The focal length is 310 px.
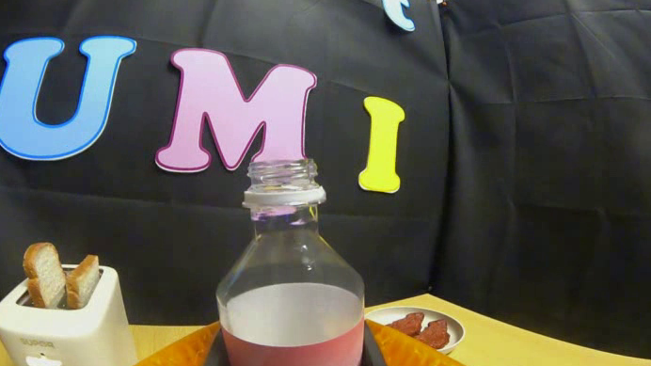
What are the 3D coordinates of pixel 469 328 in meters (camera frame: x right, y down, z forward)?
(0.299, 0.330, 0.507)

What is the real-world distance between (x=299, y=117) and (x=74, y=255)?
1.908ft

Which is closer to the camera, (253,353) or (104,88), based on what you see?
(253,353)

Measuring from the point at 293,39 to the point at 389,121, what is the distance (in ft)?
1.245

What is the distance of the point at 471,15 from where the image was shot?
1055 millimetres

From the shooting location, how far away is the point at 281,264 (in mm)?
106

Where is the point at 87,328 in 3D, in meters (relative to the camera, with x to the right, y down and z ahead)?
(-0.196, 0.138, 0.170)

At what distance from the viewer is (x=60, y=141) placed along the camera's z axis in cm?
39.9

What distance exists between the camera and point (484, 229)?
0.963 meters

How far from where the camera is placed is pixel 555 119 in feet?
2.620

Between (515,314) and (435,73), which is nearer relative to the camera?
(515,314)

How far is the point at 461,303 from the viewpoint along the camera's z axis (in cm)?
96.3

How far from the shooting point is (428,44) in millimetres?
1043

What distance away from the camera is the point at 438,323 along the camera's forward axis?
507 mm

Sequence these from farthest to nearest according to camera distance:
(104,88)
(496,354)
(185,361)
1. (104,88)
2. (496,354)
3. (185,361)

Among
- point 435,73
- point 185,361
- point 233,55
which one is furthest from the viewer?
point 435,73

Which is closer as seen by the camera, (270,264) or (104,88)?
(270,264)

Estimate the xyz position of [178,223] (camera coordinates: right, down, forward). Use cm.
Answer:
(-27.8, 8.6, 53.2)

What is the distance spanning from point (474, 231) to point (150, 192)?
99.4 centimetres

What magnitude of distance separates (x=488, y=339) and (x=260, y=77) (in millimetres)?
775

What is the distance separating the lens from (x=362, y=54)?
0.822 metres

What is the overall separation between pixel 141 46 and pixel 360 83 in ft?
1.859

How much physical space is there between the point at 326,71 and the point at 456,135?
1.983ft
